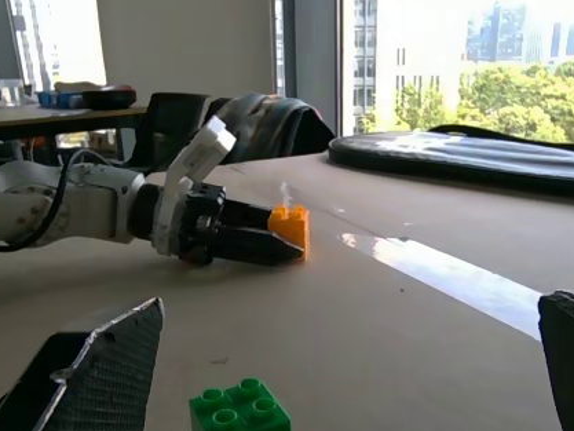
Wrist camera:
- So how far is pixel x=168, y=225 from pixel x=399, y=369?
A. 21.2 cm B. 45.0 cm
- A. 21.2 cm
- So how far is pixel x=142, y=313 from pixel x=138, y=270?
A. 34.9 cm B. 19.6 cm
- A. 34.9 cm
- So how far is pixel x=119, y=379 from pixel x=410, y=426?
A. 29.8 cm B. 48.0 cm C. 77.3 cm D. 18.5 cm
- D. 18.5 cm
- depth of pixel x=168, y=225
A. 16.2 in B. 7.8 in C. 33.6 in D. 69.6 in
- A. 16.2 in
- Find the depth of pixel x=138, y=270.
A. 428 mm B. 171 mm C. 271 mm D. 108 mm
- A. 428 mm
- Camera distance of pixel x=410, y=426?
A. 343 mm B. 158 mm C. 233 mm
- C. 233 mm
